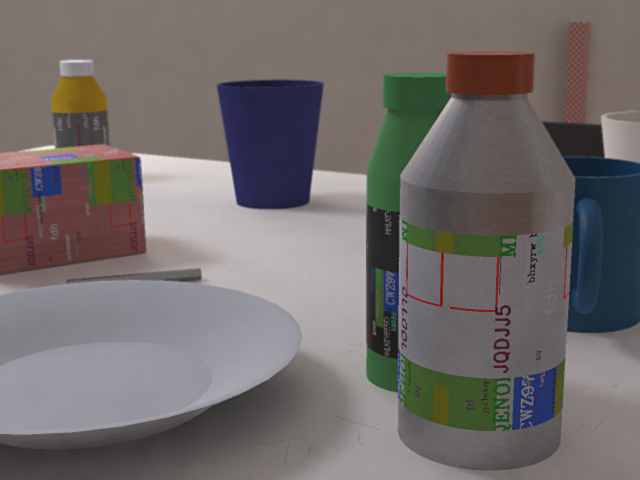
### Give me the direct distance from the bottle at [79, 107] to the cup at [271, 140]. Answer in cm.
22.7 cm.

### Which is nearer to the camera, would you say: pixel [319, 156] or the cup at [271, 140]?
The cup at [271, 140].

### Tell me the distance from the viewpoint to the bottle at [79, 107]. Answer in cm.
85.8 cm.

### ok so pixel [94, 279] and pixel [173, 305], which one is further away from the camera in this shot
Pixel [94, 279].

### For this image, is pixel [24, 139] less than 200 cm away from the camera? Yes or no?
No.

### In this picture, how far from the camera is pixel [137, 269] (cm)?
58.3 cm.

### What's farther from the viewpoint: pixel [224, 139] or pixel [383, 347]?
Pixel [224, 139].

